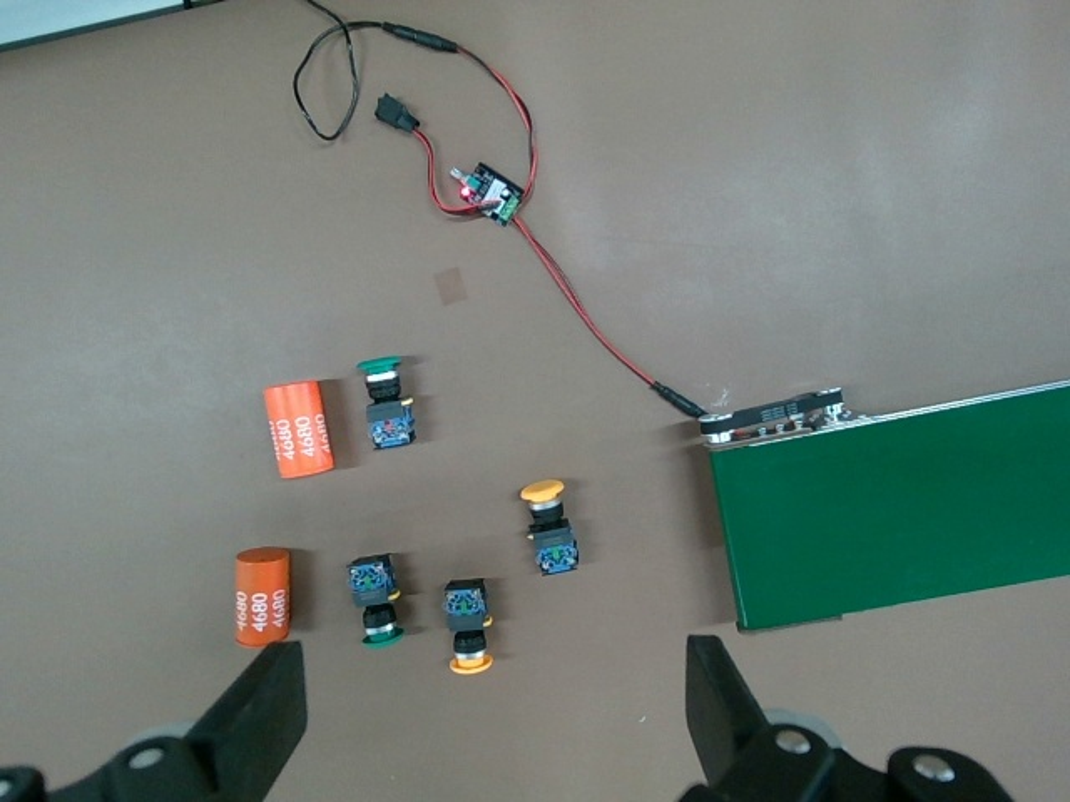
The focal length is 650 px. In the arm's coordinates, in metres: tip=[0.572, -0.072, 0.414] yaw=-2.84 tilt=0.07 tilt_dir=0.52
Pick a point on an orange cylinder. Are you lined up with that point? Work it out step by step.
Orange cylinder: pixel (295, 405)
Spot straight below the gripper: (559, 428)
Gap right in the image ~ -0.226 m
Gap up in the image ~ 0.028 m
Image right, in the arm's axes = (cos(yaw), sin(yaw)) = (cos(-2.84), sin(-2.84)) = (-0.955, -0.297)
Image up, in the arm's axes = (-sin(yaw), cos(yaw)) = (0.297, -0.955)
Move = gap right * image right + gap up * image up = -0.226 * (-0.955, -0.297) + 0.028 * (0.297, -0.955) = (0.224, 0.040) m
Goal = tip + move = (0.572, -0.072) + (0.224, 0.040) = (0.796, -0.032) m
Distance to move = sqrt(0.224**2 + 0.040**2) = 0.228 m
Lined up (within 0.02 m)? 0.228 >= 0.02, so no
